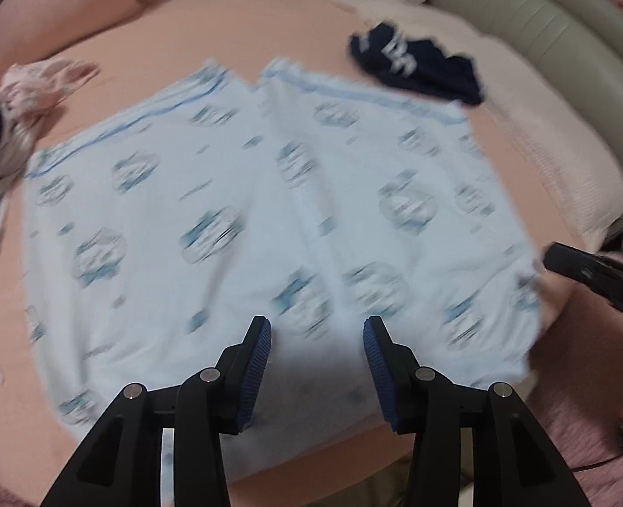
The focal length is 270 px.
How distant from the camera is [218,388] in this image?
2.61 inches

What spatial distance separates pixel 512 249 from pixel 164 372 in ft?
0.955

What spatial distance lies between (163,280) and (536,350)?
0.957ft

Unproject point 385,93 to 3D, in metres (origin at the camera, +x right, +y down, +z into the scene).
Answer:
(0.091, -0.198, 0.282)

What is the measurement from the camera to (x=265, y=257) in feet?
0.468

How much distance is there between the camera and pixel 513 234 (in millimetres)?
222

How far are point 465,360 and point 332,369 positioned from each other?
9.0 cm

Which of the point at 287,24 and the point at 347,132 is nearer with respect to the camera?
the point at 347,132

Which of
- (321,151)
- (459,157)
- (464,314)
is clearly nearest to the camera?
(464,314)

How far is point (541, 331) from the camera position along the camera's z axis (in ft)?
0.586

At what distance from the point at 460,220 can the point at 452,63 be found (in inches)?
14.10

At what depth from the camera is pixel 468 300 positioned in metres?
0.164

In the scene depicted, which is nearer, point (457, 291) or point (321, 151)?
point (457, 291)

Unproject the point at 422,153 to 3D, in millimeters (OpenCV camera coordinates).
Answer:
(107, -97, 234)

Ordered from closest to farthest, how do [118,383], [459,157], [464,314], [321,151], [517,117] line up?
[118,383] < [464,314] < [321,151] < [459,157] < [517,117]

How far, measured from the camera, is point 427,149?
0.240 m

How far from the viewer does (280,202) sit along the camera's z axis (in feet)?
0.531

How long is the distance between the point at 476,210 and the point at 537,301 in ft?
0.371

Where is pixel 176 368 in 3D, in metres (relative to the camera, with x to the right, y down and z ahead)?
(-0.063, 0.054, 0.106)

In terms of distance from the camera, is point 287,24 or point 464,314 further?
point 287,24

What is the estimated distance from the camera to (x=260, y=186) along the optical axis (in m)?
0.164

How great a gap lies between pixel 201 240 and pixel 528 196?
38.9 cm

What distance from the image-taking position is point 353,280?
0.148 m
